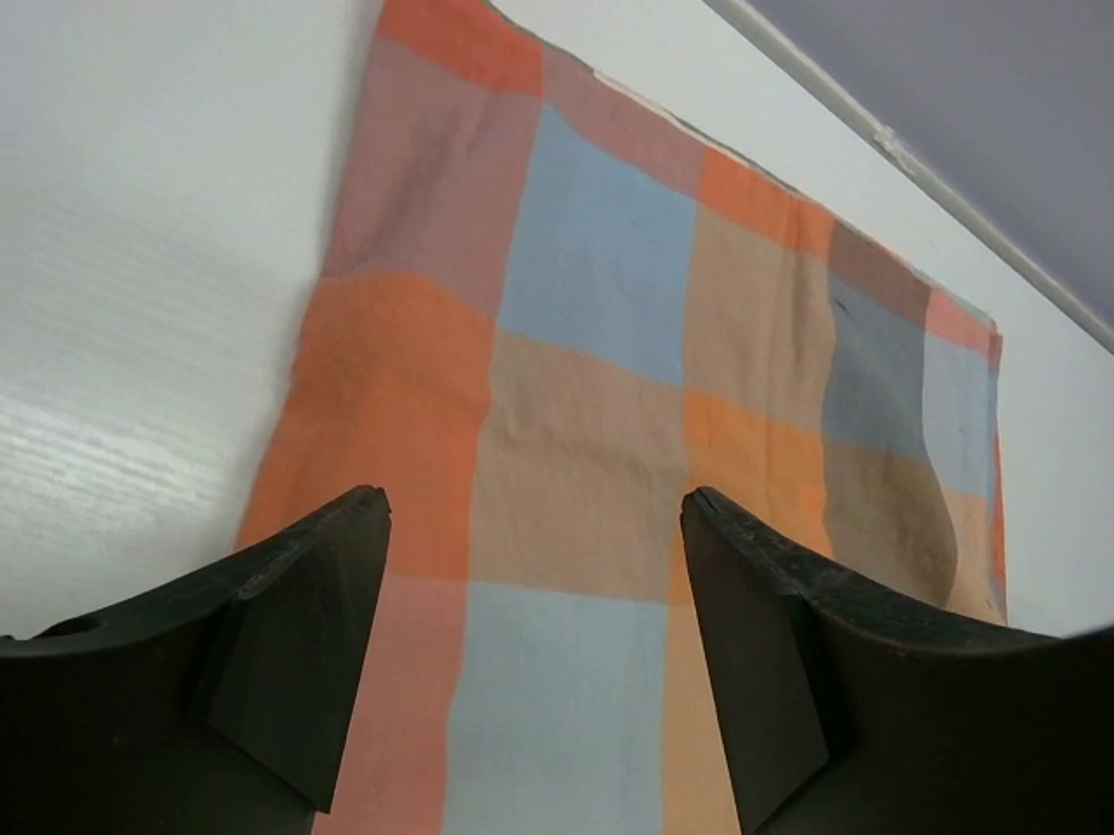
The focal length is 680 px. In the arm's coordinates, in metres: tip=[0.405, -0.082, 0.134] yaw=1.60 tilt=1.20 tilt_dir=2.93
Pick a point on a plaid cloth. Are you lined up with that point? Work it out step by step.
Plaid cloth: pixel (592, 348)
Where the gripper would land if lowered vertically: (383, 538)
Error right in the picture ~ 0.090 m
Error up in the picture ~ 0.086 m
Picture right, in the arm's axes = (cos(yaw), sin(yaw)) = (cos(1.60), sin(1.60)) = (-0.029, 1.000)
Picture up, in the arm's axes = (-sin(yaw), cos(yaw)) = (-1.000, -0.029)
Move = error right * picture right + error up * picture up = 0.090 * (-0.029, 1.000) + 0.086 * (-1.000, -0.029) = (-0.089, 0.088) m
Target = tip + move = (0.405, -0.082) + (-0.089, 0.088) = (0.316, 0.006) m
Length of the move = sqrt((-0.089)**2 + 0.088**2) = 0.125 m
Lined up (within 0.02 m)? 0.125 >= 0.02, so no
